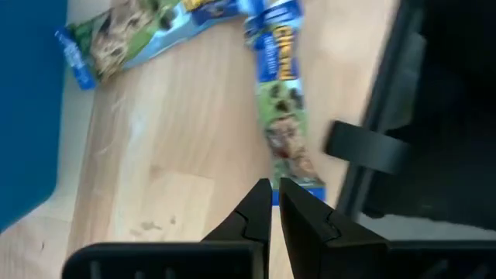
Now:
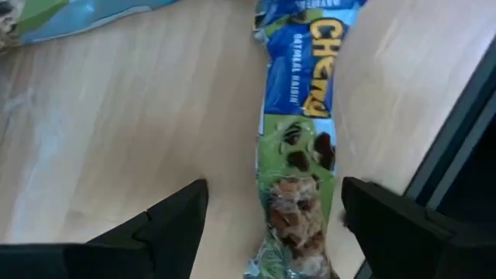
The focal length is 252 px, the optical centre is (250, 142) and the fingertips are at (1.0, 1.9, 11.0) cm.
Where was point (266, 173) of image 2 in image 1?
[265, 117]
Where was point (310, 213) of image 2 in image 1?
[294, 137]
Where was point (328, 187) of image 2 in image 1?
[302, 119]
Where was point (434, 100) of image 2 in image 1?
[363, 64]
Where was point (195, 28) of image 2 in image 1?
[212, 46]
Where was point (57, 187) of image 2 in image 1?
[143, 152]
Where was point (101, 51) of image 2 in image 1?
[162, 67]
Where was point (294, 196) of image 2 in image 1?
[283, 129]
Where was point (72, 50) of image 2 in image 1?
[145, 70]
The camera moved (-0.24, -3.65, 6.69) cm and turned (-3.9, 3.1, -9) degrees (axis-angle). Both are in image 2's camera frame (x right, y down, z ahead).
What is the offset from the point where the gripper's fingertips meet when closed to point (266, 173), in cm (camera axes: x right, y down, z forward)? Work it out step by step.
Same point in image 1: (265, 117)
Lens distortion: small
Without the rotation = (265, 117) rotated by (3.9, -3.1, 9) degrees = (257, 101)
Disparity in y = 101 - 173 = -72 px
Pixels from centre = 101 - 142 = -41 px
Depth = (focal length * move down - pixels from centre * move ahead) / disparity = (252 * (-3.65) - (-41) * 6.69) / (-72) = (-919.8 - (-274.29)) / (-72) = -645.51 / (-72) = 9.0 cm
Right of the camera = (x - centre x) * depth / focal length = (266 - 250) * 9.0 / 252 = 0.6 cm
Down from the camera = (y - centre y) * depth / focal length = (173 - 142) * 9.0 / 252 = 1.1 cm
From the fingertips = (right, down, depth) - fingertips = (0.6, 1.1, 9.0) - (1.0, 1.9, 11.0) = (-0.4, -0.8, -2.0) cm
Between the fingers? maybe
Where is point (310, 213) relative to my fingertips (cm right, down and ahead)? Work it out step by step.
Same point in image 1: (294, 137)
Lens distortion: small
Without the rotation = (294, 137) rotated by (3.9, -3.1, 9) degrees = (282, 126)
Disparity in y = 126 - 213 = -87 px
Pixels from centre = 126 - 142 = -16 px
Depth = (focal length * move down - pixels from centre * move ahead) / disparity = (252 * (-3.65) - (-16) * 6.69) / (-87) = (-919.8 - (-107.04)) / (-87) = -812.76 / (-87) = 9.3 cm
Right of the camera = (x - centre x) * depth / focal length = (310 - 250) * 9.3 / 252 = 2.2 cm
Down from the camera = (y - centre y) * depth / focal length = (213 - 142) * 9.3 / 252 = 2.6 cm
From the fingertips = (right, down, depth) - fingertips = (2.2, 2.6, 9.3) - (1.0, 1.9, 11.0) = (1.2, 0.7, -1.7) cm
Between the fingers? yes
